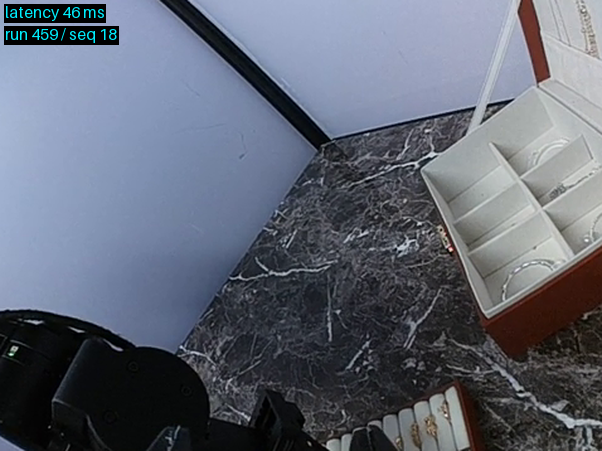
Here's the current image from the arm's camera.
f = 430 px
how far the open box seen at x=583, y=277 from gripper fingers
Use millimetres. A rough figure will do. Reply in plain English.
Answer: I'd put it at 272 mm.
